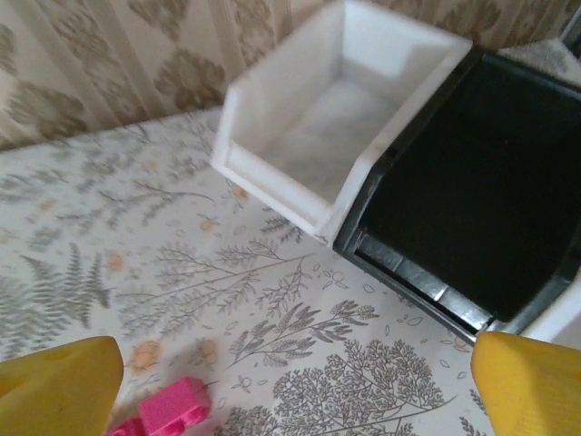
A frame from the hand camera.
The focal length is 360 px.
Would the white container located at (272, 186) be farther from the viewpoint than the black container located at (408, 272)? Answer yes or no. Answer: yes
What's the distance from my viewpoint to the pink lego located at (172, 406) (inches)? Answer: Depth: 8.1 inches.
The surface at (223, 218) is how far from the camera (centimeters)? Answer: 29.9 centimeters, roughly.
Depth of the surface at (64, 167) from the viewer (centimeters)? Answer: Somewhere near 33.6 centimeters.
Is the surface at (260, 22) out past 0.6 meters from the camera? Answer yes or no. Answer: no
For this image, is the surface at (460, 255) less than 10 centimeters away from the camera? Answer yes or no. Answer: no
